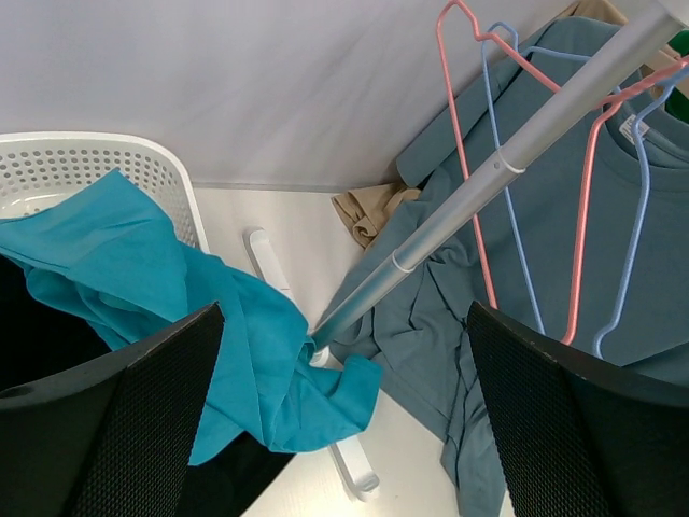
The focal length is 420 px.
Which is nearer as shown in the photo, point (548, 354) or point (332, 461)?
point (548, 354)

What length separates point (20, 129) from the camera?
1.529ft

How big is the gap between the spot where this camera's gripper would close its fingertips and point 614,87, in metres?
0.186

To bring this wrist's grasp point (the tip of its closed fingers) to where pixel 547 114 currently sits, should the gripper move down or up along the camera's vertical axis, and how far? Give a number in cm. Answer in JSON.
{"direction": "up", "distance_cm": 10.0}

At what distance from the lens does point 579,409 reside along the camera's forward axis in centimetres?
7.9

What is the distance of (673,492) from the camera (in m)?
0.061

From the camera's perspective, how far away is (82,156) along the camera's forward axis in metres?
0.499

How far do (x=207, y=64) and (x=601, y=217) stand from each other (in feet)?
1.566

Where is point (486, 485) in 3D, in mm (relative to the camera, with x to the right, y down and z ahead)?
(182, 294, 549)

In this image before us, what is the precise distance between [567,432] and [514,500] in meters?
0.040

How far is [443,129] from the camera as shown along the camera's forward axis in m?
0.638

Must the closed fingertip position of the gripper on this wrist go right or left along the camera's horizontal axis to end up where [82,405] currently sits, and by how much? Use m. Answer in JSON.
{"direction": "left", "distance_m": 0.044}

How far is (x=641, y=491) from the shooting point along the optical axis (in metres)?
0.066

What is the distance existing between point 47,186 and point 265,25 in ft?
1.076

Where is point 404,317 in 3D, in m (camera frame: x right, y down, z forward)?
(0.084, 0.083, 0.629)

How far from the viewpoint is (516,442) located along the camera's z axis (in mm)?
109

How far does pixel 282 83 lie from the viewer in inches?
20.06

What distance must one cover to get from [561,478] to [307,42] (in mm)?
489

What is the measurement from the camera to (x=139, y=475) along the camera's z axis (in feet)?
0.299

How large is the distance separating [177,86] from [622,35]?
435mm

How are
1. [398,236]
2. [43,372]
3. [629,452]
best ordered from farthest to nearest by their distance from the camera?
1. [398,236]
2. [43,372]
3. [629,452]

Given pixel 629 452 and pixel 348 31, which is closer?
pixel 629 452

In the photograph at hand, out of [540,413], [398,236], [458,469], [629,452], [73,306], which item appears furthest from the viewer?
[398,236]

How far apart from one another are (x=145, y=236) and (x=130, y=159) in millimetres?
224

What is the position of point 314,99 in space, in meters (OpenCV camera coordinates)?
(-0.043, -0.211, 0.546)

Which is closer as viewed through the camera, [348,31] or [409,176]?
[348,31]

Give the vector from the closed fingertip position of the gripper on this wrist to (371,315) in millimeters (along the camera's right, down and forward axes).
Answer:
(36, 59, 461)
